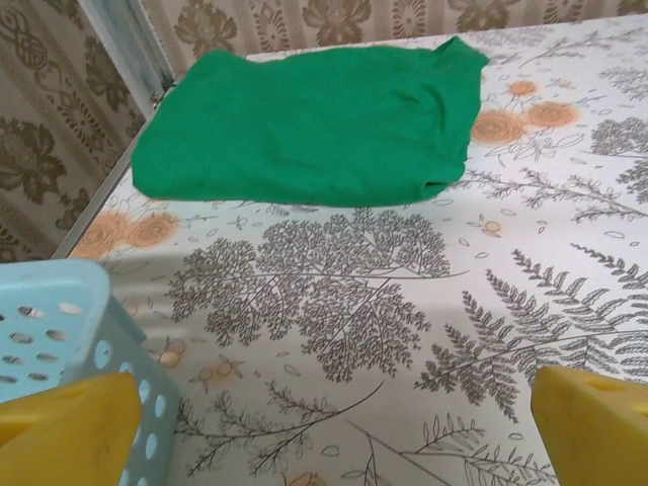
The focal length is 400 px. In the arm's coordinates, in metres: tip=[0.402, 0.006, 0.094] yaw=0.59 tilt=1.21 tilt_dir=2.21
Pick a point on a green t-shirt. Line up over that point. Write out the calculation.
Green t-shirt: at (314, 127)
Going straight down, the gripper lands at: (363, 471)
Error right in the image ≈ -0.014 m
Error up in the image ≈ 0.179 m
Image right, in the arm's axes = (cos(yaw), sin(yaw)) = (cos(0.59), sin(0.59)) = (0.831, 0.556)
Image up, in the arm's axes = (-sin(yaw), cos(yaw)) = (-0.556, 0.831)
Move = error right × image right + error up × image up = -0.014 × (0.831, 0.556) + 0.179 × (-0.556, 0.831) = (-0.111, 0.141) m
Target = tip + move = (0.402, 0.006) + (-0.111, 0.141) = (0.291, 0.147) m
Length of the move = √((-0.111)² + 0.141²) = 0.179 m
Lined up before moving (within 0.02 m)? 0.179 ≥ 0.02, so no
